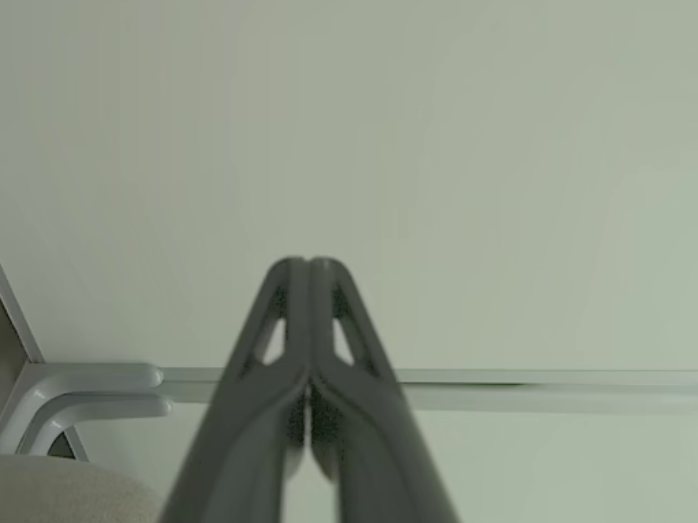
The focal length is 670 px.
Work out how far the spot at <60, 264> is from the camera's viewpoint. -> 30.0 inches
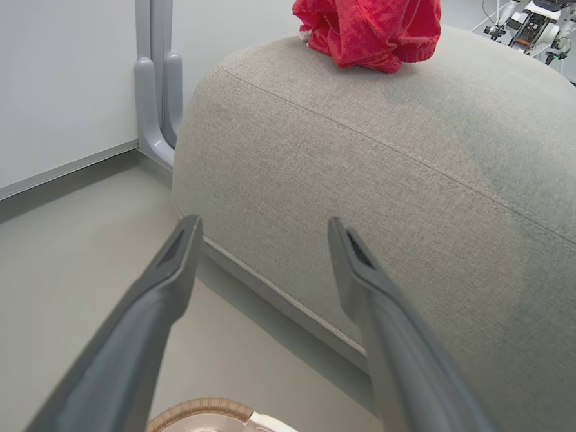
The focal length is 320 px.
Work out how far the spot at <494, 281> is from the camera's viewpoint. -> 10.9 inches
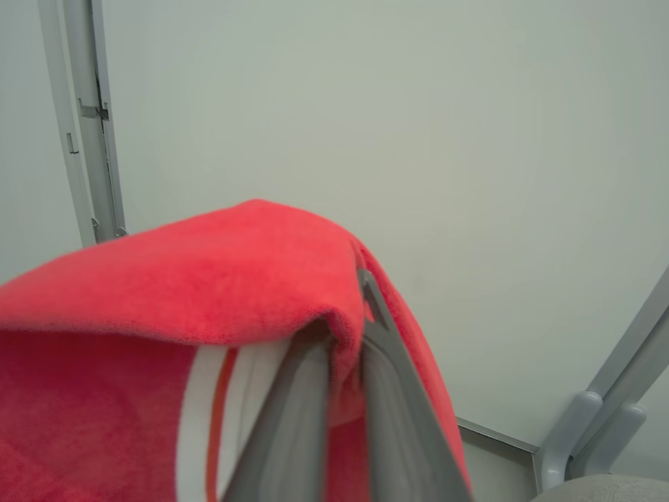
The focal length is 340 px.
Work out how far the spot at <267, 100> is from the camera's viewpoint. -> 22.8 inches
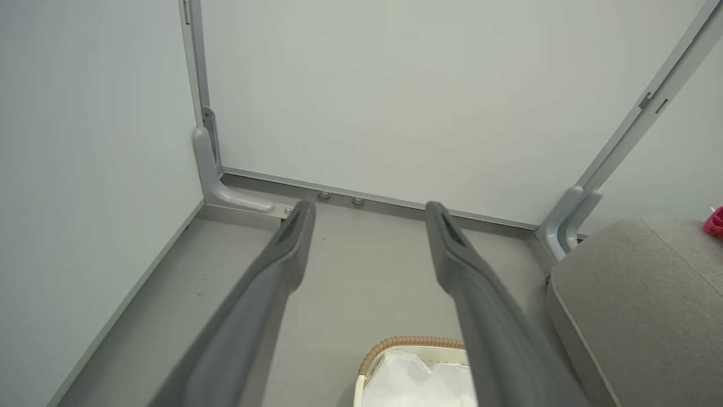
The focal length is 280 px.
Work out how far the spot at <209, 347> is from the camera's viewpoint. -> 2.3 inches
